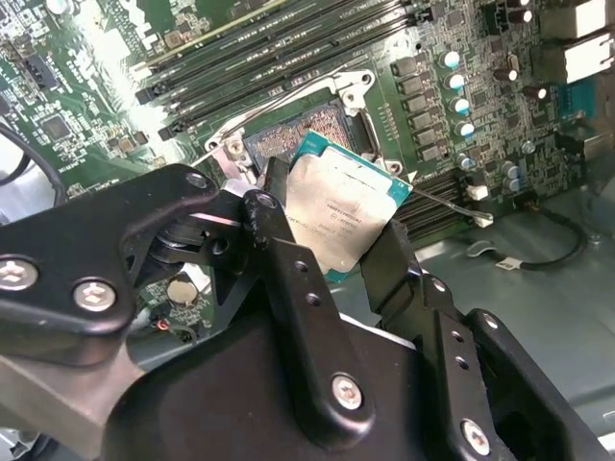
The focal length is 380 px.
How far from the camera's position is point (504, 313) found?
197 millimetres

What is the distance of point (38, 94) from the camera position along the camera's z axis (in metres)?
0.203

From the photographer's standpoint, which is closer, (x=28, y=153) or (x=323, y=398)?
(x=323, y=398)

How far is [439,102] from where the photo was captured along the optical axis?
0.722ft

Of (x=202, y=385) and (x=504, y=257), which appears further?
(x=504, y=257)

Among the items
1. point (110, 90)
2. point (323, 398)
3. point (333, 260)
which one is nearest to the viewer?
point (323, 398)

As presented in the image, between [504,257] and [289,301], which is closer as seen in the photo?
[289,301]

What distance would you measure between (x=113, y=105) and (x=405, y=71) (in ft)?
0.529

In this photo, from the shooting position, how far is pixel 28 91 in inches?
7.94

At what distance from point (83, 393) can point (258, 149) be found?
17.9cm

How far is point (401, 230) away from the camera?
149 millimetres

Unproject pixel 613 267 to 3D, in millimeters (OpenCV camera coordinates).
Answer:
(155, 20, 189)

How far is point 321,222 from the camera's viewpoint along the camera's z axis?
150mm

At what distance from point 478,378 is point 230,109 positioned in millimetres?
181

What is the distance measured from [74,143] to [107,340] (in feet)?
0.645

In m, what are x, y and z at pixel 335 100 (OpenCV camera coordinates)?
(0.017, -0.071, 0.212)

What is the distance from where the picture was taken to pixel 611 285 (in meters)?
0.181

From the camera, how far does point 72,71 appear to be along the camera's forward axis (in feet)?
0.653

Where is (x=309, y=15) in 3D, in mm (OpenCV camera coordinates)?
(2, -109, 193)

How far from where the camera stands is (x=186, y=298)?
262mm

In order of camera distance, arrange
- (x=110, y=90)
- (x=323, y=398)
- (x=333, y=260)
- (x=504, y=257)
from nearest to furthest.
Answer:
(x=323, y=398)
(x=333, y=260)
(x=110, y=90)
(x=504, y=257)

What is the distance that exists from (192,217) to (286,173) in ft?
0.163

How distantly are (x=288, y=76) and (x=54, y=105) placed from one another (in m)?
0.129
